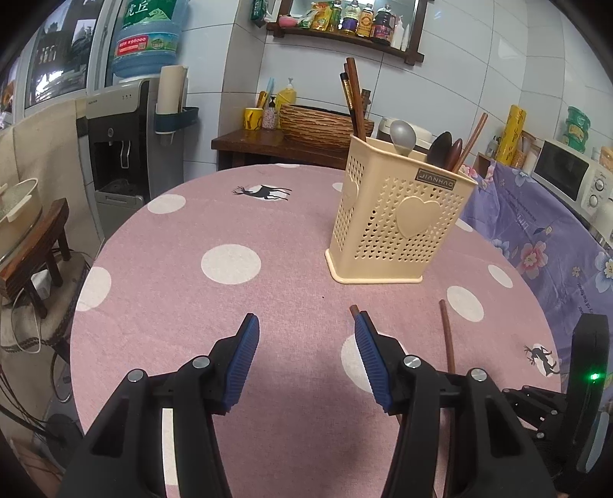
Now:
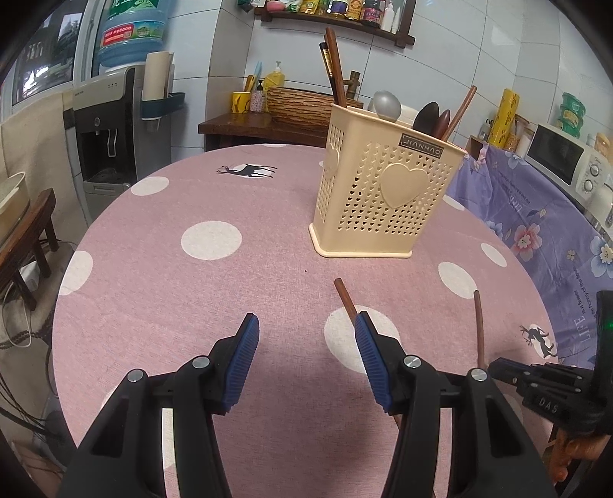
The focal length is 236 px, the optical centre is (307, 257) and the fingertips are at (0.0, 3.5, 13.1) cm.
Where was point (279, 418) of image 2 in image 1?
[299, 435]
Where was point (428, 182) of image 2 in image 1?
[440, 212]
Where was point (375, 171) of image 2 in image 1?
[392, 204]
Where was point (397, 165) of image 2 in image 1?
[412, 198]
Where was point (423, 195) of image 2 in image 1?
[435, 225]
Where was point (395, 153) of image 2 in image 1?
[411, 187]
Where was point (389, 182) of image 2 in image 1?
[404, 214]
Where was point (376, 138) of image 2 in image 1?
[394, 173]
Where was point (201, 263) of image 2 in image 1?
[222, 287]
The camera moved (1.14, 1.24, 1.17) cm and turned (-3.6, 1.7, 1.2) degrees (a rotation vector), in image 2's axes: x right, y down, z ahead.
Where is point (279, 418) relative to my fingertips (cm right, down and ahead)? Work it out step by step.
Same point in image 1: (299, 435)
Lens distortion: too large to triangulate
Estimated depth ≈ 12.9 cm
Right of the camera ≈ -1.9 cm
Down from the camera ≈ 10.7 cm
From the fingertips = (right, down, depth) − fingertips = (-1.9, 10.7, 12.9) − (0.0, 3.5, 13.1) = (-1.9, 7.2, -0.2) cm
Would closing now pinch that exact spot? no
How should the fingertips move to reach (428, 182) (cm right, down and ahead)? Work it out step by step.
Same point in image 1: (440, 212)
Lens distortion: too large to triangulate
Estimated depth ≈ 20.8 cm
Right of the camera ≈ 12.3 cm
Down from the camera ≈ -7.6 cm
From the fingertips = (right, down, depth) − fingertips = (12.3, -7.6, 20.8) − (0.0, 3.5, 13.1) = (12.3, -11.1, 7.7) cm
Would closing now pinch that exact spot? no
